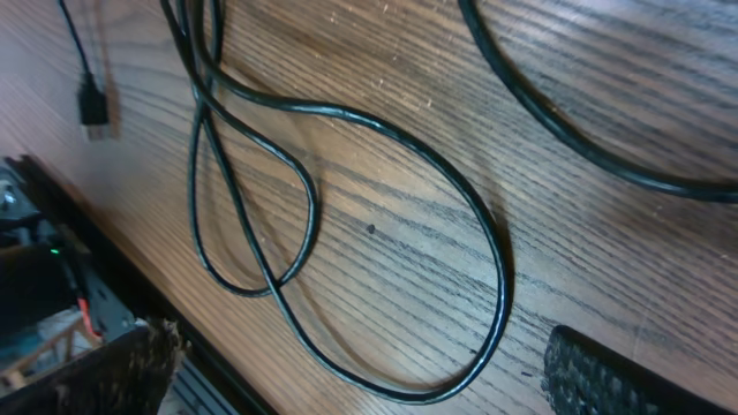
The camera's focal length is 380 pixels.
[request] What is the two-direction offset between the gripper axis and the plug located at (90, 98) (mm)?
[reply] 197 millimetres to the left, then 31 millimetres up
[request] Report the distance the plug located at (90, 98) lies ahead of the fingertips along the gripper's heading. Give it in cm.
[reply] 19.8 centimetres
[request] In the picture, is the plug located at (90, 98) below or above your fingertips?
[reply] above
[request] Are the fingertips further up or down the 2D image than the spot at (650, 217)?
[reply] down
